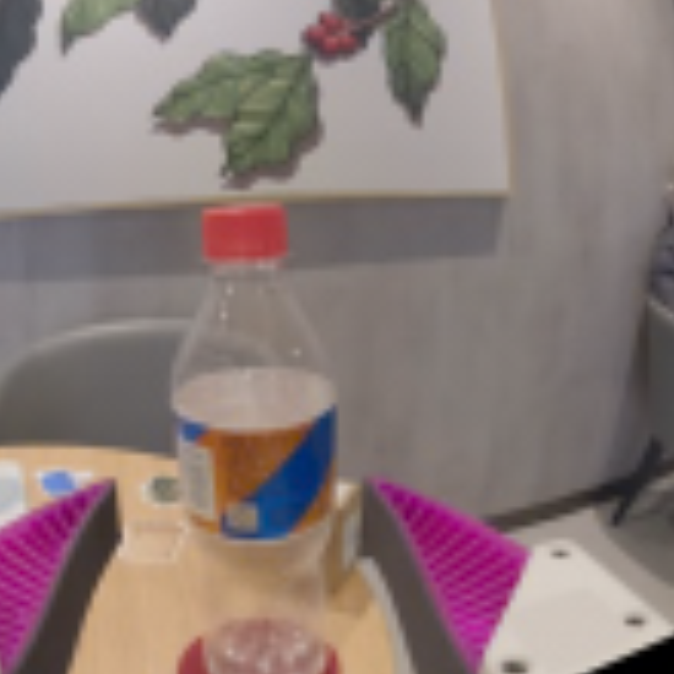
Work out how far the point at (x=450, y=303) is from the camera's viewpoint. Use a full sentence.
The camera sees the point at (x=450, y=303) at a depth of 139 centimeters.
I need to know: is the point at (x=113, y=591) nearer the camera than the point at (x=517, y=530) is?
yes
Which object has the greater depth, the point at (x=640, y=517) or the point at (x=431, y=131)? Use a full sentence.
Ranking the point at (x=640, y=517) and the point at (x=431, y=131) by depth, the farther comes out as the point at (x=640, y=517).
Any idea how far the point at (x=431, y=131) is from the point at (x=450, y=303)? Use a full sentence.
distance from the point at (x=431, y=131) to the point at (x=450, y=303) is roughly 44 centimeters
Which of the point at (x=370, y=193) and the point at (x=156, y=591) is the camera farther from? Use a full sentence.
Between the point at (x=156, y=591) and the point at (x=370, y=193), the one that lies farther from the camera is the point at (x=370, y=193).
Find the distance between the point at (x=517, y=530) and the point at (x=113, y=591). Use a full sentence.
The point at (x=113, y=591) lies at a distance from the point at (x=517, y=530) of about 164 centimeters.
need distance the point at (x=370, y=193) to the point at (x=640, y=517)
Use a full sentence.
The direct distance between the point at (x=370, y=193) and the point at (x=640, y=517) works out to 152 centimeters.
